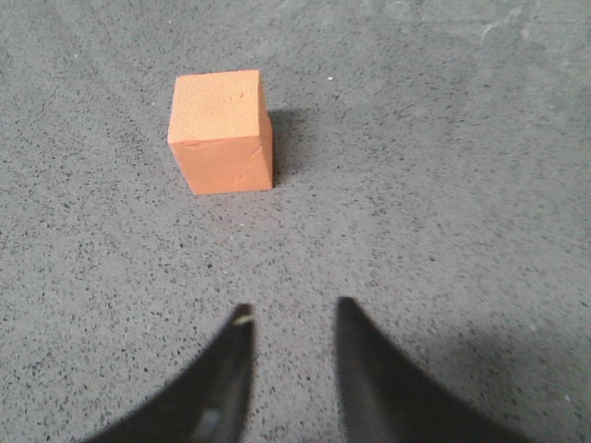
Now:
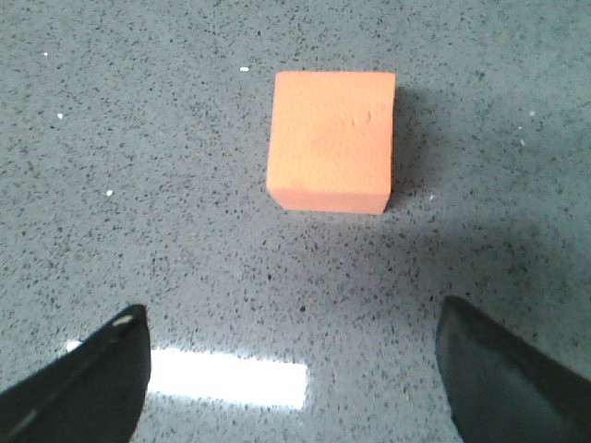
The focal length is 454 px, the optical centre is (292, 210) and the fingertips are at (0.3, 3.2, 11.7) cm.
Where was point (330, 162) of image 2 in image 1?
[215, 122]
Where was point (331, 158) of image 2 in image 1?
[216, 119]
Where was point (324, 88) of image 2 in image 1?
[210, 81]
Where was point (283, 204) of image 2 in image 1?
[192, 187]
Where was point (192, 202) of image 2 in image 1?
[117, 199]
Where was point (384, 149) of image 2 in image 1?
[253, 111]
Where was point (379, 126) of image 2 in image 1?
[249, 98]
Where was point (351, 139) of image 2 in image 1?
[229, 108]
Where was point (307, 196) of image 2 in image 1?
[201, 154]
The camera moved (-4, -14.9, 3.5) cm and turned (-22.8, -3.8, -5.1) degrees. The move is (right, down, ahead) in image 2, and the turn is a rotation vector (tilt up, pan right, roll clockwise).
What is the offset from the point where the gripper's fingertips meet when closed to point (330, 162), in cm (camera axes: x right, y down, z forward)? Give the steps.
In image 1: (215, 122)
Lens distortion: small
Corrected for the turn = (215, 122) rotated by (22.8, 3.8, 5.1) degrees = (253, -98)
Shift in y = -98 - 162 = -260 px
Pixels from centre = -98 - 210 = -308 px
Depth = (focal length * move down - pixels from centre * move ahead) / shift = (454 * (-14.9) - (-308) * 3.5) / (-260) = (-6764.6 - (-1078)) / (-260) = -5686.6 / (-260) = 21.9 cm
Right of the camera = (x - centre x) * depth / focal length = (330 - 292) * 21.9 / 454 = 1.8 cm
Down from the camera = (y - centre y) * depth / focal length = (162 - 210) * 21.9 / 454 = -2.3 cm
From the fingertips = (right, down, depth) - fingertips = (1.8, -2.3, 21.9) - (0.3, 3.2, 11.7) = (1.5, -5.5, 10.2) cm
If I closed now, would that point be between the fingertips? no
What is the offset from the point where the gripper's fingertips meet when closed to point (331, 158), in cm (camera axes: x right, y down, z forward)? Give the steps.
In image 1: (216, 119)
Lens distortion: small
Corrected for the turn = (216, 119) rotated by (22.8, 3.8, 5.1) degrees = (255, -102)
Shift in y = -102 - 158 = -260 px
Pixels from centre = -102 - 210 = -312 px
Depth = (focal length * move down - pixels from centre * move ahead) / shift = (454 * (-14.9) - (-312) * 3.5) / (-260) = (-6764.6 - (-1092)) / (-260) = -5672.6 / (-260) = 21.8 cm
Right of the camera = (x - centre x) * depth / focal length = (331 - 292) * 21.8 / 454 = 1.9 cm
Down from the camera = (y - centre y) * depth / focal length = (158 - 210) * 21.8 / 454 = -2.5 cm
From the fingertips = (right, down, depth) - fingertips = (1.9, -2.5, 21.8) - (0.3, 3.2, 11.7) = (1.6, -5.7, 10.1) cm
If I closed now, would that point be between the fingertips? no
